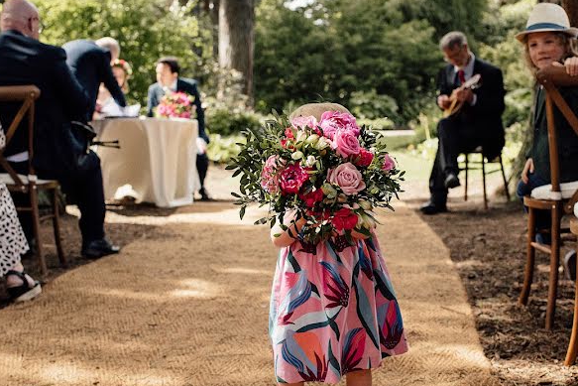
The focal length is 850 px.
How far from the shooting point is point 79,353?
3931 mm

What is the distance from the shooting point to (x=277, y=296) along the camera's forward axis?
2.70m

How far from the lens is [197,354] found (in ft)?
12.7

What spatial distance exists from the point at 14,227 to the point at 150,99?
5634 mm

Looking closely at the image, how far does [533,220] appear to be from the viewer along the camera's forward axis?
435 cm

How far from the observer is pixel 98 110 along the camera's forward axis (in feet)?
31.0

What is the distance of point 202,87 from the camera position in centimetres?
1905

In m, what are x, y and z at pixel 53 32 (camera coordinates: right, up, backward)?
(-4.02, 2.74, -14.79)

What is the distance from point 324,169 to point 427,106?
20.8 metres

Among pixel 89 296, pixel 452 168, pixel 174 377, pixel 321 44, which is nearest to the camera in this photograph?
pixel 174 377

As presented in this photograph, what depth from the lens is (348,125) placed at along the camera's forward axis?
2591 mm

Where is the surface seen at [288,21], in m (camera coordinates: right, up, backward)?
(-0.02, 5.03, -25.11)

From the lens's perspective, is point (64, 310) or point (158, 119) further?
point (158, 119)

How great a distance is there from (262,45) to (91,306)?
2033cm

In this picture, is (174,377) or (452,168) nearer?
(174,377)

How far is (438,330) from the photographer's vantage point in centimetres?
414

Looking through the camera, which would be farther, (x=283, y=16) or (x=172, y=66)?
(x=283, y=16)

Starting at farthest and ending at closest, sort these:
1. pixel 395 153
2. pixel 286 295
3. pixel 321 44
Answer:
pixel 321 44 → pixel 395 153 → pixel 286 295

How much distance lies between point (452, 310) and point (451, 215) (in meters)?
4.14

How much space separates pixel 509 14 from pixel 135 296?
74.7 ft

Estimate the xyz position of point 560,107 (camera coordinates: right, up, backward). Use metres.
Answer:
(1.19, 0.38, -3.71)

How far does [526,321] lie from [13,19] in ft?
12.7

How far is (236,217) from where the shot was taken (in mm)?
8733
